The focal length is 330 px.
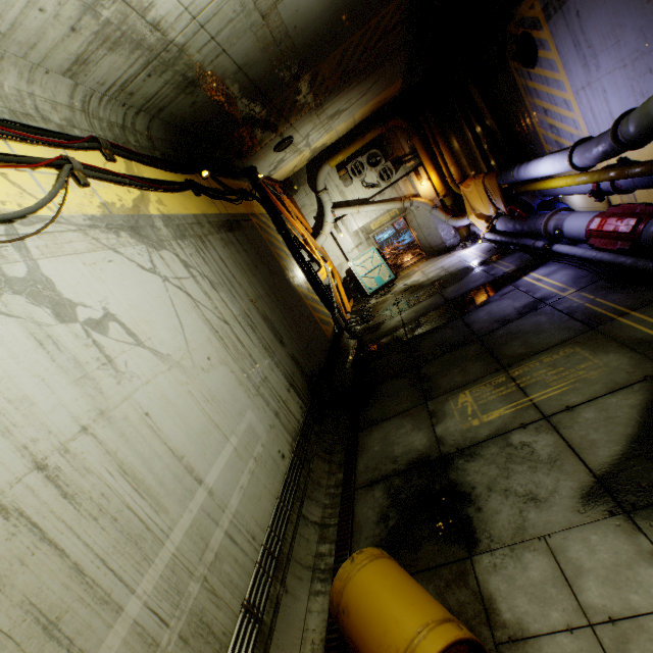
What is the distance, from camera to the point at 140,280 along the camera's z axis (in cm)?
431

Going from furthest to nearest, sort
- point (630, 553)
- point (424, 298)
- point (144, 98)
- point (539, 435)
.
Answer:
point (424, 298)
point (144, 98)
point (539, 435)
point (630, 553)

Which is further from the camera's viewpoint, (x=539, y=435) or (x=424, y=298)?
(x=424, y=298)

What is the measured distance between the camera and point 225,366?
16.4 feet

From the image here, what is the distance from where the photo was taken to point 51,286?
3213 millimetres

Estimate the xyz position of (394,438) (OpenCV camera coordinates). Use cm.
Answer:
(121, 200, 584)

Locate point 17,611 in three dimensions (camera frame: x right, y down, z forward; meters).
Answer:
(-1.90, 1.76, 2.01)

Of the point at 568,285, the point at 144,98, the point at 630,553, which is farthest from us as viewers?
the point at 568,285

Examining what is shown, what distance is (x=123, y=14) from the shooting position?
4.04m

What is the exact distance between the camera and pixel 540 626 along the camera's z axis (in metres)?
2.69

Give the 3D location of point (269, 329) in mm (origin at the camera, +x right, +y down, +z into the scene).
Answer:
(-1207, 54, 6961)

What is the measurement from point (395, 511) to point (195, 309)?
4.11 meters

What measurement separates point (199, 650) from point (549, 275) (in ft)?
29.9

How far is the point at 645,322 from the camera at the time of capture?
489 cm

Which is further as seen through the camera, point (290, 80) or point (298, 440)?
point (290, 80)

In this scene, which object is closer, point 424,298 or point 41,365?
point 41,365

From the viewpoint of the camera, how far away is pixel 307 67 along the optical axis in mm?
7789

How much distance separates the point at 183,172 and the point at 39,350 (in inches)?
210

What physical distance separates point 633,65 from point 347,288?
42.1 ft

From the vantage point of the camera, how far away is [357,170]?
15.5 meters

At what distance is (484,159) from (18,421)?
1618 cm

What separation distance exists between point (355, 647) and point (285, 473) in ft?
8.01

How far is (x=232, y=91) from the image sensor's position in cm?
685
